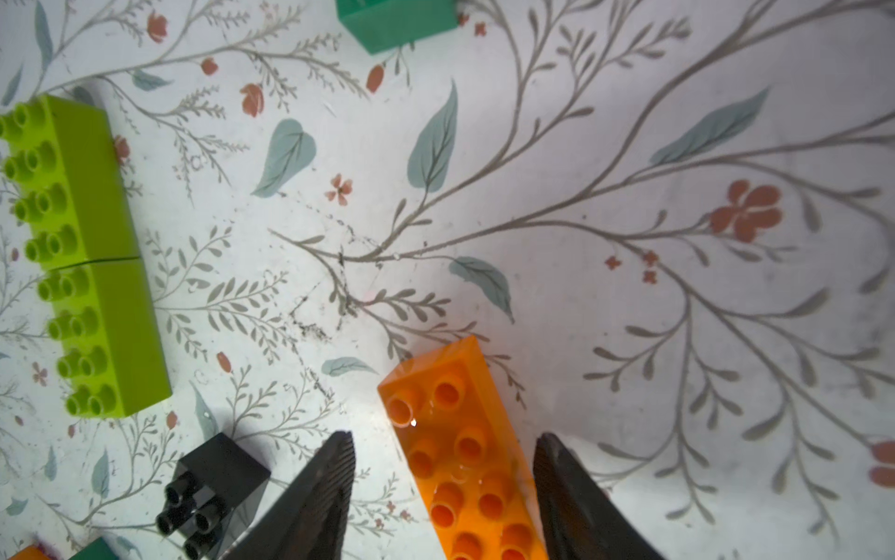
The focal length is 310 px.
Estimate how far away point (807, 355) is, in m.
0.087
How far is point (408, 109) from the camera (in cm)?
10.8
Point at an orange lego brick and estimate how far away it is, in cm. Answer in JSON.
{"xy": [439, 395], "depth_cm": 9.0}
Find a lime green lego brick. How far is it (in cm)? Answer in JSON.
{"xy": [110, 362], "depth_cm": 13.7}
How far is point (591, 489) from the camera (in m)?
0.065
